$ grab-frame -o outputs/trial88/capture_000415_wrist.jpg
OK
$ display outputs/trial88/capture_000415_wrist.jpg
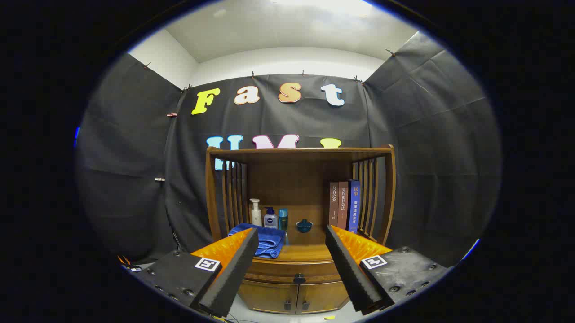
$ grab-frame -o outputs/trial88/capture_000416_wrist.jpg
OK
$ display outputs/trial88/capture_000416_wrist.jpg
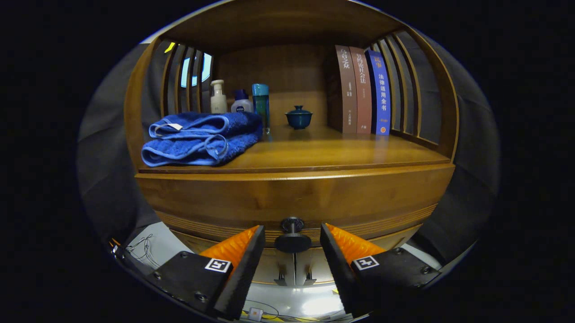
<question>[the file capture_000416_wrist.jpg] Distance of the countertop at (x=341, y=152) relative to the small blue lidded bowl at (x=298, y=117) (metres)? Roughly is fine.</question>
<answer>0.20m.</answer>
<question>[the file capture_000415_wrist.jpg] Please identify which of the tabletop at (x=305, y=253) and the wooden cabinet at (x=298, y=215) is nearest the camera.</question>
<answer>The tabletop.</answer>
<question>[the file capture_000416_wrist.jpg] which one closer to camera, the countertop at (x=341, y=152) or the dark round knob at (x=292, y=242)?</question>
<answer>The dark round knob.</answer>
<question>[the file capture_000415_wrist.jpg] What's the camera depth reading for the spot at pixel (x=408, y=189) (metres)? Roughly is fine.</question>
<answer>0.76m.</answer>
